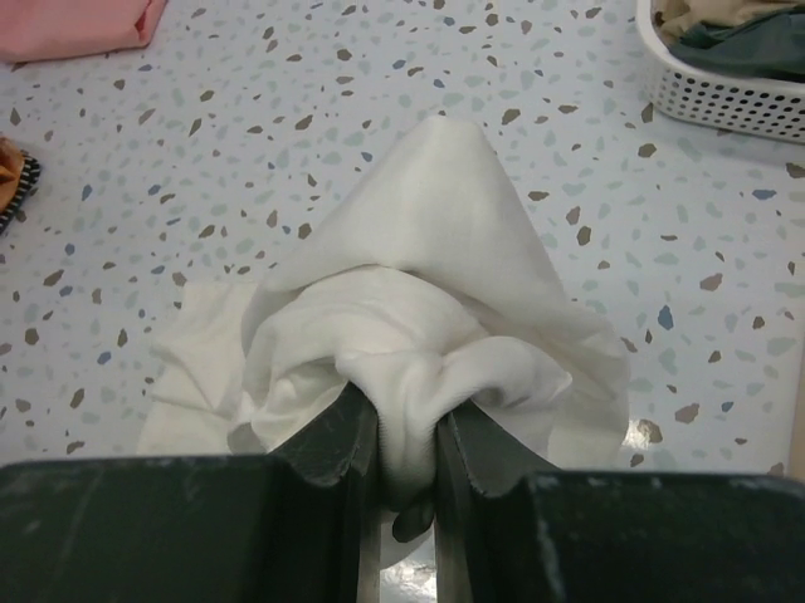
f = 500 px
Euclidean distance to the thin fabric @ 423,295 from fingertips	2.6 centimetres
